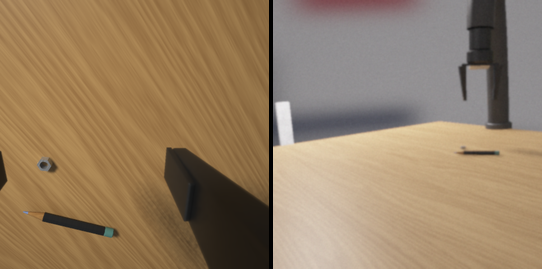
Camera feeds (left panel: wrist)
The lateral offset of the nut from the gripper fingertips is 57 millimetres to the left.
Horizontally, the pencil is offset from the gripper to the left.
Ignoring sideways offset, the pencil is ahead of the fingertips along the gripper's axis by 111 millimetres.
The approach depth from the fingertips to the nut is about 117 millimetres.
